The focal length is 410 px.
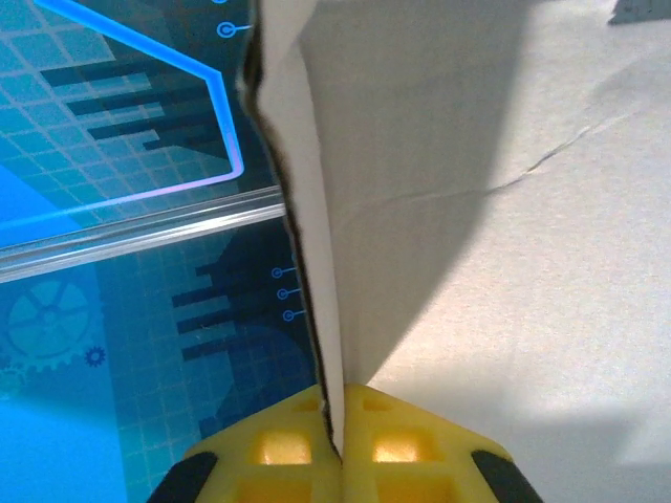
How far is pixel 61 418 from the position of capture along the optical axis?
1.915 ft

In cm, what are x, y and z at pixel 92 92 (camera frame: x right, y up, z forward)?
(-24.2, 16.2, 40.3)

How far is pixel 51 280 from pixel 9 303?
2.58 inches

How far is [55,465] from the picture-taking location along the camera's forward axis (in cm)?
56.5

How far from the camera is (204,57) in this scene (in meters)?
0.400

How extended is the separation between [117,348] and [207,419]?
6.90 inches

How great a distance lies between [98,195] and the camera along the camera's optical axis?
22.23 inches

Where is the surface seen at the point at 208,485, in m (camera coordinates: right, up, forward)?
(-0.018, -0.031, 0.055)

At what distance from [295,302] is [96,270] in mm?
322

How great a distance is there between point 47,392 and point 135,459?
0.165m

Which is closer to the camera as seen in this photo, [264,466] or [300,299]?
[264,466]

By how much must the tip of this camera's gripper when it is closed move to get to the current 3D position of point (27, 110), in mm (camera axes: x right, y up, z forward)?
(-307, 178, 309)

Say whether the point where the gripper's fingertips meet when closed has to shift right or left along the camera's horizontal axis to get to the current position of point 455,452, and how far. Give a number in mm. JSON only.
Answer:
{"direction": "right", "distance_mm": 17}

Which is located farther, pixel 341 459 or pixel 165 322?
pixel 165 322

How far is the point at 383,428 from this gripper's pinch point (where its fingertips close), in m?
0.023

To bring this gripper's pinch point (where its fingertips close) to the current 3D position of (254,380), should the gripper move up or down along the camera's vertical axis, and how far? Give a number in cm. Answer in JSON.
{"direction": "down", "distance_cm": 15.6}

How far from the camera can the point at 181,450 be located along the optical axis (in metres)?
0.585

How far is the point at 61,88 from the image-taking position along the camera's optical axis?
388 mm

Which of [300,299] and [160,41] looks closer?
[160,41]

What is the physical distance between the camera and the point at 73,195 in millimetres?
549

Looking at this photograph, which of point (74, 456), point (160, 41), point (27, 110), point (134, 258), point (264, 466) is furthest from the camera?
point (134, 258)

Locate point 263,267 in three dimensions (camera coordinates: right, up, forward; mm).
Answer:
(-121, -20, 680)

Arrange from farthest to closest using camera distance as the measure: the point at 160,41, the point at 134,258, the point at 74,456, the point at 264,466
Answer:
the point at 134,258
the point at 74,456
the point at 160,41
the point at 264,466

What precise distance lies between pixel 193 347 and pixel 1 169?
334 millimetres

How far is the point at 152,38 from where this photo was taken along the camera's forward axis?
36.5cm

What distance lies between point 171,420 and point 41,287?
0.971ft

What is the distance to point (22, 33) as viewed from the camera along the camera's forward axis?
33.0 centimetres
